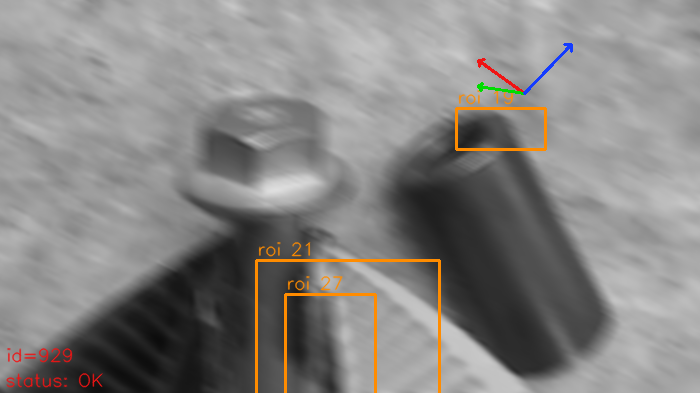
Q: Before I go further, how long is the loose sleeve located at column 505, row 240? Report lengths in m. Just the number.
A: 0.037
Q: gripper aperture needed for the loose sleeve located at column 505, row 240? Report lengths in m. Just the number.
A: 0.018
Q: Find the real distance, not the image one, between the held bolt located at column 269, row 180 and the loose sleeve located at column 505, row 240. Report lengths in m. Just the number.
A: 0.035
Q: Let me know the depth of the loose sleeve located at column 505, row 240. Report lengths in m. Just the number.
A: 0.124
